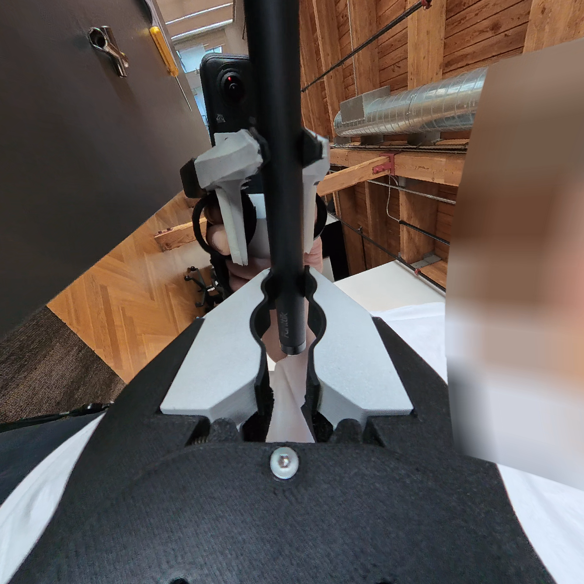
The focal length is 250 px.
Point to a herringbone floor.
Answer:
(120, 303)

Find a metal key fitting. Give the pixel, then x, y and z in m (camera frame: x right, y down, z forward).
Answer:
[109, 50], at (-0.122, -0.161, 0.163)

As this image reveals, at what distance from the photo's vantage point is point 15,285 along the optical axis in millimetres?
62

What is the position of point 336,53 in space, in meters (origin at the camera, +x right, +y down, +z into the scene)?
(0.764, -4.057, 4.171)

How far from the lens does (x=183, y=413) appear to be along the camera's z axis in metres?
0.064

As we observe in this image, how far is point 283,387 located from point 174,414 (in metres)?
0.233

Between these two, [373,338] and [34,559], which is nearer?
[34,559]

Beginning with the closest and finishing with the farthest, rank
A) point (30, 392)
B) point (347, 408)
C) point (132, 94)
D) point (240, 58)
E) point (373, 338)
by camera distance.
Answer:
point (347, 408)
point (373, 338)
point (240, 58)
point (132, 94)
point (30, 392)

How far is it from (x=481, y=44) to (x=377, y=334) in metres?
3.302

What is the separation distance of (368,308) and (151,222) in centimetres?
274.2

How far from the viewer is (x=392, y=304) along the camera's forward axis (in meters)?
2.953

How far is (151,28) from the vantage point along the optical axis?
39.8 centimetres

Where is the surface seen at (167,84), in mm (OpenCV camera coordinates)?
(-194, -324, 383)

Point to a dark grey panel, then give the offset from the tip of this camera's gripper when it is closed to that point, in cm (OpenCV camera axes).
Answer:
[79, 158], offset (-9.0, -4.3, -4.8)

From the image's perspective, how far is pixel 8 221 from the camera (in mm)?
66

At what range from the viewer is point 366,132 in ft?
9.895

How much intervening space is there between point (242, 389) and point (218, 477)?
0.023 metres

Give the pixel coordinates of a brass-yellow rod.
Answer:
[161,50]

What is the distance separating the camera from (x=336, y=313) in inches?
3.81

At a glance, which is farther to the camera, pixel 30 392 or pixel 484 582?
pixel 30 392

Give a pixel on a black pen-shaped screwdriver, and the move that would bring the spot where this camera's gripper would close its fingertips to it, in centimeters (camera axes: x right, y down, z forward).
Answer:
(281,177), offset (-0.4, -3.1, -5.7)

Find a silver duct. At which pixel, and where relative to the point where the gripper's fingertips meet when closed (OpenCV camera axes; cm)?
(411, 113), offset (106.0, -157.0, 202.7)

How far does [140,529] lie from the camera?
4.2 cm
